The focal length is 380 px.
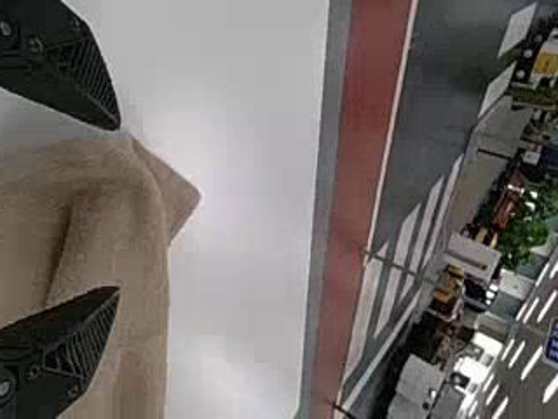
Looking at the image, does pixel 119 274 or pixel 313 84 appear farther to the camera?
pixel 313 84

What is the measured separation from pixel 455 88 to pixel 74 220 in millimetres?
4905

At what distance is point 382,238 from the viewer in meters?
4.149

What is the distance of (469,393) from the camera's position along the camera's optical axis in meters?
8.511

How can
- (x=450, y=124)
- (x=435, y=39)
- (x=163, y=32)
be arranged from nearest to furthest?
(x=163, y=32)
(x=435, y=39)
(x=450, y=124)

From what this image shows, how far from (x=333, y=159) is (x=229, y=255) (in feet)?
6.869

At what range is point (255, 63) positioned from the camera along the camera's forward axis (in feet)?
1.187

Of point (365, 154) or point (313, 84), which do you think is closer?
point (313, 84)

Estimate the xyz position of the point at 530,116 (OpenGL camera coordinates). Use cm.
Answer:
(563.3, 209.2, -864.7)

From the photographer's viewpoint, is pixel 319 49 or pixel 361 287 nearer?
pixel 319 49

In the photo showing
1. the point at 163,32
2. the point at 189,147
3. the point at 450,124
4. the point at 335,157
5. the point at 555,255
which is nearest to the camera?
the point at 163,32

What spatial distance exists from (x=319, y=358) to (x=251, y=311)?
364.3 centimetres

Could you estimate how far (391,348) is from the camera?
7.301m

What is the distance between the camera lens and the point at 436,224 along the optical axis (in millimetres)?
6505

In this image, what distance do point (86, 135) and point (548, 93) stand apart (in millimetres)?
9251

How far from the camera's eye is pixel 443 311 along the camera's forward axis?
854.0 cm

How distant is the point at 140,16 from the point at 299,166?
28.5 cm

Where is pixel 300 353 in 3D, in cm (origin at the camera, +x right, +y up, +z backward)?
(4.4, -29.6, -77.9)

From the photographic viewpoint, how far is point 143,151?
0.950 feet

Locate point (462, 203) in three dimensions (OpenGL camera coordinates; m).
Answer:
(3.655, 0.121, -7.673)

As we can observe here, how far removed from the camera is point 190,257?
1.276 feet

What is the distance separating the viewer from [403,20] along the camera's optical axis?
2.566 metres

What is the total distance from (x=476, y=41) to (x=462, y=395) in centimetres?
743.2
